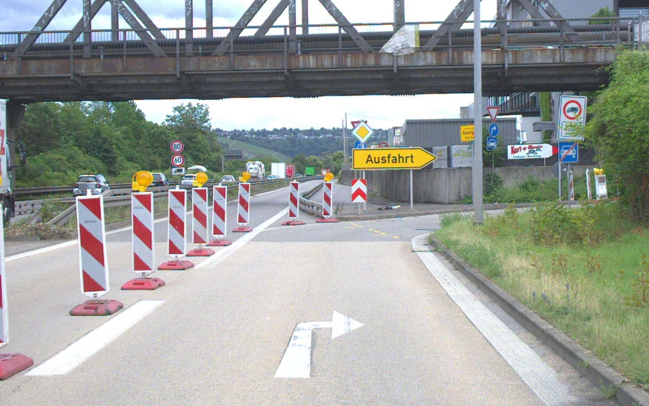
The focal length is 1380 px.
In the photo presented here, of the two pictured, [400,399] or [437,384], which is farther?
[437,384]

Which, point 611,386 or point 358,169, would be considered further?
point 358,169

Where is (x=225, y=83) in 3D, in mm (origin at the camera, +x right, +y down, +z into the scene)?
(-4762, -5685, 66293)

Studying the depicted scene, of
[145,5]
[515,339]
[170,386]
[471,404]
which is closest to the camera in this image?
[471,404]

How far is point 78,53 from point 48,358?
60933mm

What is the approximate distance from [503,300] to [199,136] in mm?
48081

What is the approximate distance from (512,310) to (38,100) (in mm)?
60200

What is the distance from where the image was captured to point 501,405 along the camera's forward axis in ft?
30.4

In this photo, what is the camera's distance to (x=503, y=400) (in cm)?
940

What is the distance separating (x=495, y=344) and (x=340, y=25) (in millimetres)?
51216

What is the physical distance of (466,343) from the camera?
494 inches

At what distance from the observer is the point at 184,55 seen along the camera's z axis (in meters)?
70.6

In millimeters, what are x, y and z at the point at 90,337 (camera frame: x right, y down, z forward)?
(-2173, 1239, 12831)

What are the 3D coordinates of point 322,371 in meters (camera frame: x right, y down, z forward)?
(-0.01, 1.30, 10.73)

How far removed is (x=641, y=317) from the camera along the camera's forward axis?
502 inches

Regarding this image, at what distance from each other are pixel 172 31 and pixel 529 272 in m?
55.9

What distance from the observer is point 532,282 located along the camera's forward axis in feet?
54.2

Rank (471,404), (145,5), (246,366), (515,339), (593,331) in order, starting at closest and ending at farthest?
(471,404) → (246,366) → (593,331) → (515,339) → (145,5)

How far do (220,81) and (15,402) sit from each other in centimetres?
5962

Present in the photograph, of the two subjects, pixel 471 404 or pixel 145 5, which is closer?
pixel 471 404

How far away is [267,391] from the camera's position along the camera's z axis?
983 centimetres

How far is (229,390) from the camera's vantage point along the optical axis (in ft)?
32.0

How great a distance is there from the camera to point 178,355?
1165 centimetres
